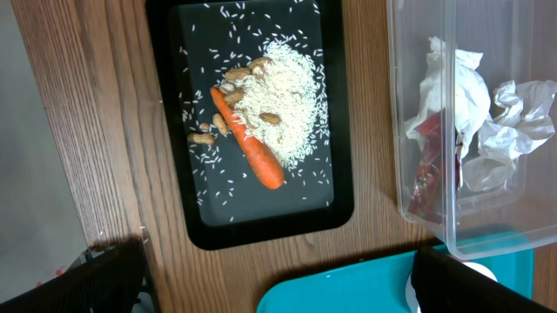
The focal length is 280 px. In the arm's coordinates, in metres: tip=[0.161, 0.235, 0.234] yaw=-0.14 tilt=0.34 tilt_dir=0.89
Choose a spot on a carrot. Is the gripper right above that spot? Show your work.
Carrot: pixel (265, 166)
Where the gripper would land: (241, 153)
Gap right in the picture ≈ 0.026 m
Gap up in the picture ≈ -0.012 m
Picture right, in the arm's axes = (cos(yaw), sin(yaw)) = (cos(-0.14), sin(-0.14)) = (0.990, -0.140)
Picture up, in the arm's axes = (-sin(yaw), cos(yaw)) = (0.140, 0.990)
Move = gap right × picture right + gap up × picture up = 0.026 × (0.990, -0.140) + (-0.012) × (0.140, 0.990) = (0.024, -0.016) m
Target = tip + move = (0.161, 0.235) + (0.024, -0.016) = (0.185, 0.219) m
Distance to move = √(0.024² + (-0.016)²) = 0.029 m
Lined up (within 0.02 m)? 0.029 ≥ 0.02, so no
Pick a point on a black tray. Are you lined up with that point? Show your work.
Black tray: pixel (264, 214)
Where the gripper would land: (241, 153)
Gap right in the picture ≈ 0.028 m
Gap up in the picture ≈ -0.076 m
Picture right, in the arm's axes = (cos(yaw), sin(yaw)) = (cos(-0.14), sin(-0.14)) = (0.990, -0.140)
Picture up, in the arm's axes = (-sin(yaw), cos(yaw)) = (0.140, 0.990)
Move = gap right × picture right + gap up × picture up = 0.028 × (0.990, -0.140) + (-0.076) × (0.140, 0.990) = (0.017, -0.079) m
Target = tip + move = (0.161, 0.235) + (0.017, -0.079) = (0.178, 0.156) m
Distance to move = √(0.017² + (-0.079)²) = 0.081 m
Lined up (within 0.02 m)? 0.081 ≥ 0.02, so no
